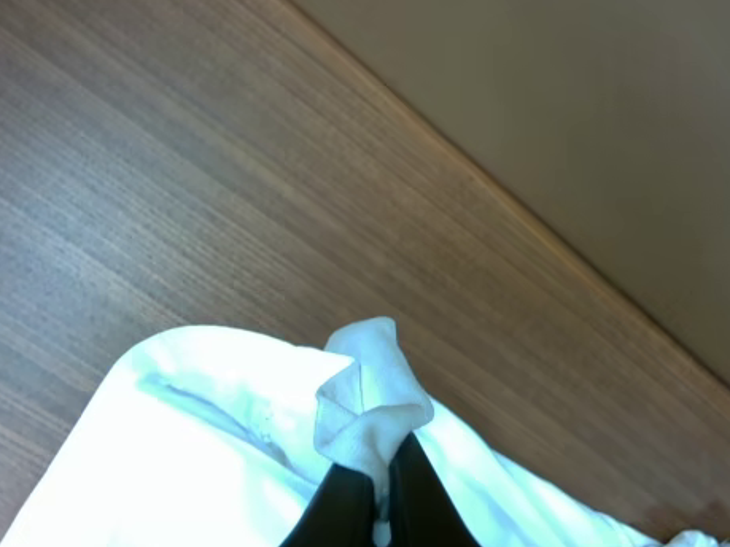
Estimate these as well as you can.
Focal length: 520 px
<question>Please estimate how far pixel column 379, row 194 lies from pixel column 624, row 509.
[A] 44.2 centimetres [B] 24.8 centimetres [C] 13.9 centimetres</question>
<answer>[B]</answer>
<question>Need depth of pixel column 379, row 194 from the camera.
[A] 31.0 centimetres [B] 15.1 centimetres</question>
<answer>[A]</answer>
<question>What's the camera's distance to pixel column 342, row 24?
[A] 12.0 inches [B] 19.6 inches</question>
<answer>[A]</answer>
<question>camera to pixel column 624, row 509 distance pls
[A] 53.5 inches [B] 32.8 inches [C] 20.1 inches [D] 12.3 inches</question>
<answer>[D]</answer>
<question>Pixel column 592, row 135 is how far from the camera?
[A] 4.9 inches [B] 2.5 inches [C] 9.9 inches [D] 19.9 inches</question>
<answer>[C]</answer>
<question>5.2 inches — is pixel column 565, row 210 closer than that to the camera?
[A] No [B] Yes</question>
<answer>[A]</answer>
